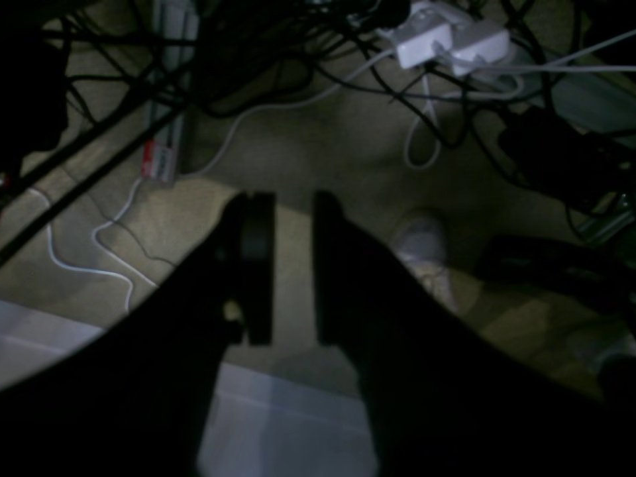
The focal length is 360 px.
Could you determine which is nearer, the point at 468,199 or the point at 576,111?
the point at 576,111

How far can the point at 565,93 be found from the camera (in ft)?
1.737

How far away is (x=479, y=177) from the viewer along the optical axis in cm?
73.6

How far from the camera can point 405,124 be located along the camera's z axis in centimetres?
66.5

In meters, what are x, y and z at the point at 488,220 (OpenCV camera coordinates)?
(0.358, -0.038, 0.798)

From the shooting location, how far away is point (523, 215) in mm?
794

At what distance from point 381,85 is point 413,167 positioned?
174 mm

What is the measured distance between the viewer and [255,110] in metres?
0.640

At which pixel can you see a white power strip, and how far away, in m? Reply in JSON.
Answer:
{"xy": [451, 40], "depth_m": 0.406}

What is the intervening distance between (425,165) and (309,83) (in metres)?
0.271

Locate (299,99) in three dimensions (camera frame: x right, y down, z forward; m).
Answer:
(-0.034, -0.243, 0.632)

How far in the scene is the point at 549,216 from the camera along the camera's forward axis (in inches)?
31.53

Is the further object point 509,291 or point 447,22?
point 509,291

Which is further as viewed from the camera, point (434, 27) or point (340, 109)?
point (340, 109)

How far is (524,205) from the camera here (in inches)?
30.69

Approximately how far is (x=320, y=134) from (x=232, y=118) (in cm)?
16.3

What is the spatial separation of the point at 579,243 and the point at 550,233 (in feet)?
0.204

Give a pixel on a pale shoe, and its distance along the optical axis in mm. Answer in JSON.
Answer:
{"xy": [424, 241], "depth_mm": 738}

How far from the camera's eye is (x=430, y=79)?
614 millimetres
